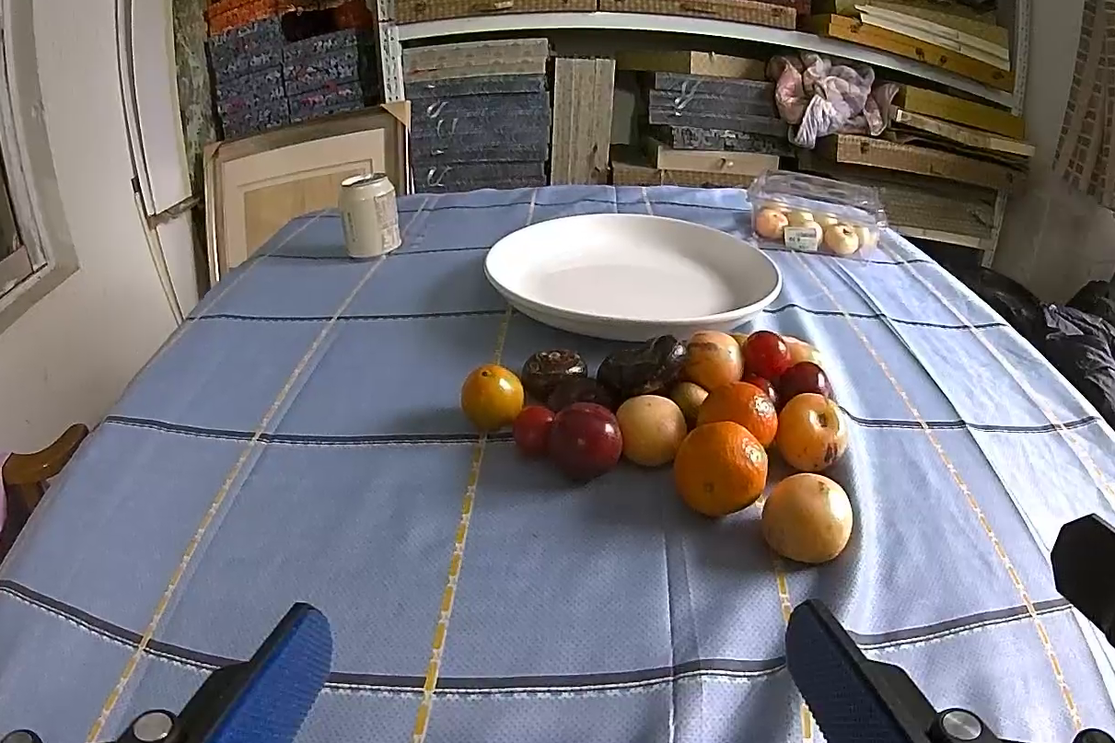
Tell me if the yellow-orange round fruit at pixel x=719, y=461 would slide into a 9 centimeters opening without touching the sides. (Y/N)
Y
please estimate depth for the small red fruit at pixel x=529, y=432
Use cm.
31.7
